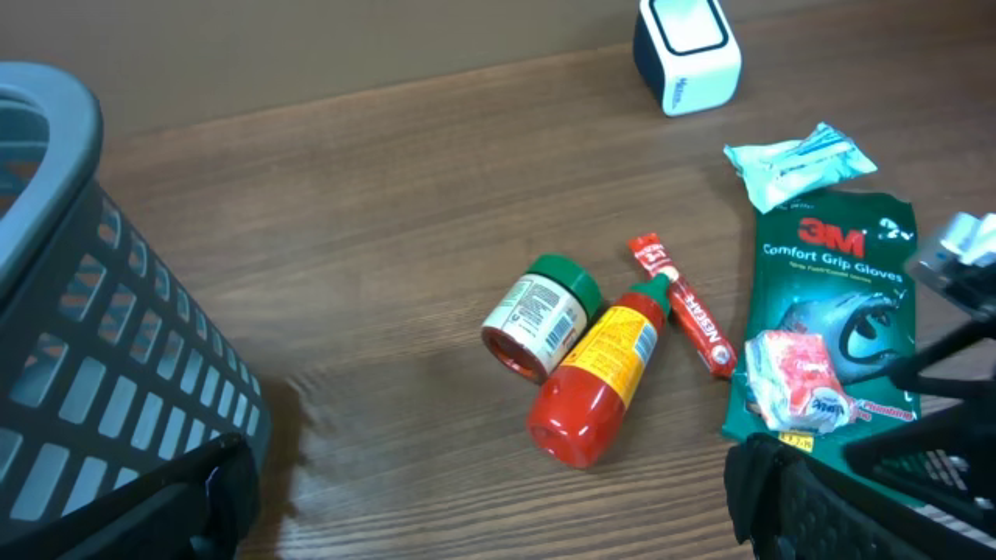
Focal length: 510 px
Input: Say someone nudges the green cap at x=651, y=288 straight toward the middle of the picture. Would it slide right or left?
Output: left
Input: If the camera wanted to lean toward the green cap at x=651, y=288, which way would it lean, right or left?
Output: right
